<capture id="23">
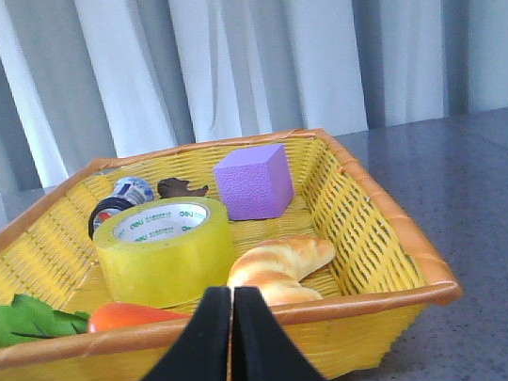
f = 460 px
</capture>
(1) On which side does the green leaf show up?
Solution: Left
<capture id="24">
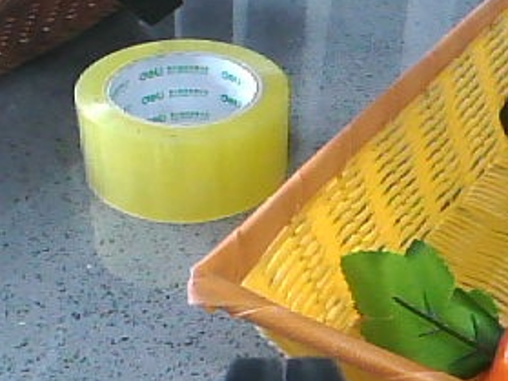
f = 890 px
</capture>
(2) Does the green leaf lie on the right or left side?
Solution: Right
